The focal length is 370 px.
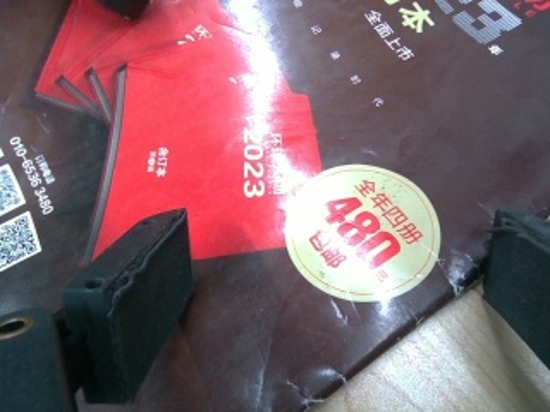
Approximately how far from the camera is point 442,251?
0.097 meters

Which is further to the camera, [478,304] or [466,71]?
[466,71]

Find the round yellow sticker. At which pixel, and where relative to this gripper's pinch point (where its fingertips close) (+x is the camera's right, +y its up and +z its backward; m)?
(363,232), offset (0.007, -0.001, 0.007)

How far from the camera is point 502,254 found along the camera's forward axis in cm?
7.6

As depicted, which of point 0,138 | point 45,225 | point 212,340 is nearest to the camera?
point 212,340

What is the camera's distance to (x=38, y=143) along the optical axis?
0.400 feet

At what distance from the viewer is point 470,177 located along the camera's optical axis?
10.8 cm

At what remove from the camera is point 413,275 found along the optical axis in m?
0.097

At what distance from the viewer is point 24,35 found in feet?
0.500

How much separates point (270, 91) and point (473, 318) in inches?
3.83

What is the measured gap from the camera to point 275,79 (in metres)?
0.136

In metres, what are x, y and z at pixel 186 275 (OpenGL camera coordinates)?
(-0.020, -0.016, -0.087)

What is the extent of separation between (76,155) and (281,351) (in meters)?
0.084

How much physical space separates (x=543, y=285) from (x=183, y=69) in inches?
4.87

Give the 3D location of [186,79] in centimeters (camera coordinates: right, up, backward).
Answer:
(-3.0, 4.3, -13.0)

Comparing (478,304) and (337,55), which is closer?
(478,304)

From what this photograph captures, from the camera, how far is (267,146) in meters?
0.122

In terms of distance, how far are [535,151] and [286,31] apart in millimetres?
97
